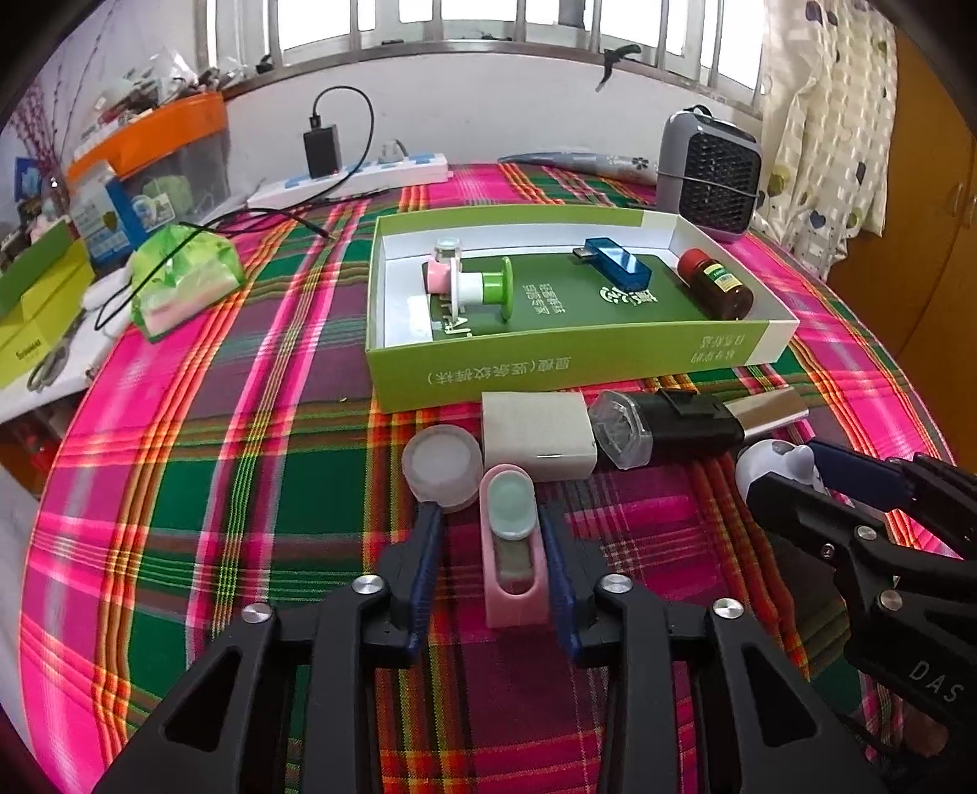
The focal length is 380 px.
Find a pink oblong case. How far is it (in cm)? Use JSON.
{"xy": [511, 543], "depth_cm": 10.3}
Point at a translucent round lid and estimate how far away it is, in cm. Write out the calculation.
Pixel: (440, 465)
Edges: (436, 425), (449, 511)
Apparent size = √((449 − 436)² + (511 − 425)²) = 87 px
Actual size ≈ 3.0 cm
Depth = focal length × actual size / apparent size = 380 × 3.0 / 87 = 13.1 cm
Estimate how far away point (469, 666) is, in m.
0.096
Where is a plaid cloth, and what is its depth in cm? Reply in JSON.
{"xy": [243, 463], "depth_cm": 13.9}
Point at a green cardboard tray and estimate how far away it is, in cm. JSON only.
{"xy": [549, 363], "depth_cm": 15.1}
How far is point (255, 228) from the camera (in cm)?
32.3
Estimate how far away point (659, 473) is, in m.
0.140
